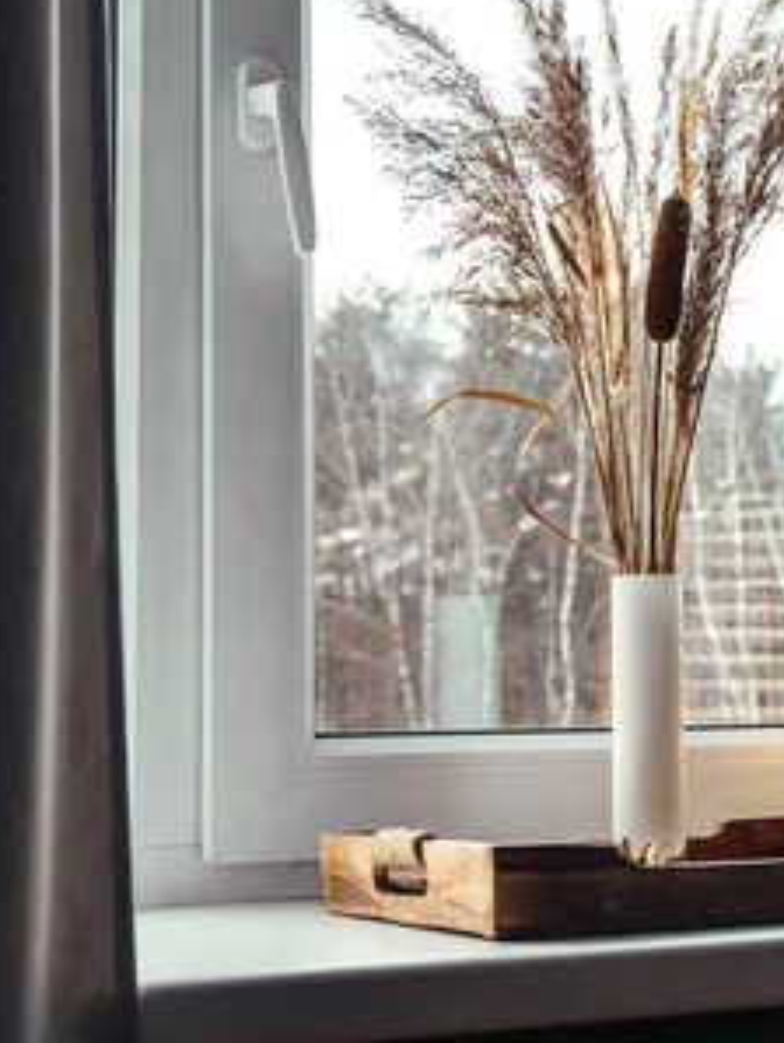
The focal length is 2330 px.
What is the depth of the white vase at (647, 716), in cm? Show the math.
Edge pixels: (647, 573), (647, 857)
Physical size ≈ 17.7 cm
Apparent size = 857 - 573 = 284 px
Distance = focal length · physical size / apparent size = 2330 · 17.7 / 284 = 145.2 cm
